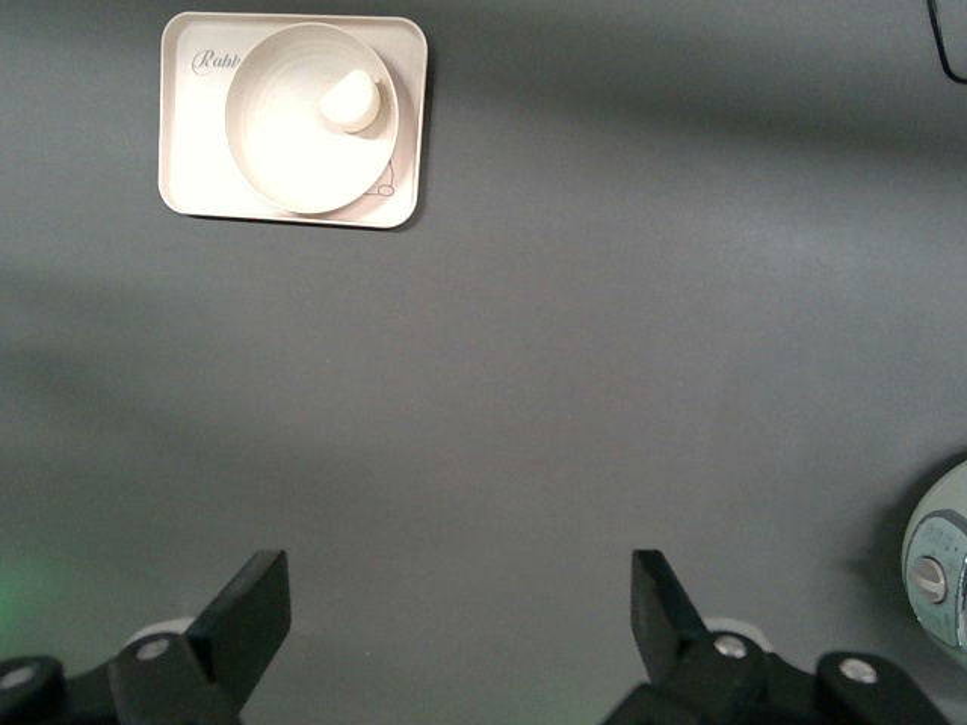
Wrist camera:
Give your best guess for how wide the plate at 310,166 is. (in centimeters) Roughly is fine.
Just about 20 cm.
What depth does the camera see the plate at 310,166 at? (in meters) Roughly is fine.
Close to 0.65 m.
